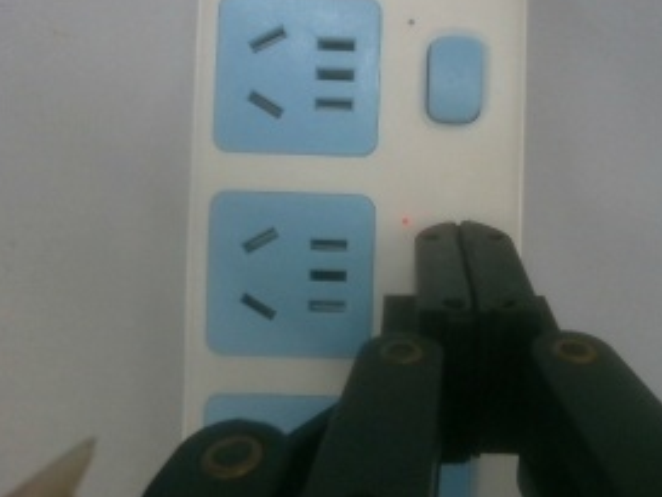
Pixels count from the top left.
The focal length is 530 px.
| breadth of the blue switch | 1 centimetre |
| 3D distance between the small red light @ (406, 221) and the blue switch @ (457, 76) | 3 centimetres |
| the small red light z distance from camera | 11 centimetres |
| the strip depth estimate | 11 centimetres |
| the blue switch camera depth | 11 centimetres |
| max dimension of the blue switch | 2 centimetres |
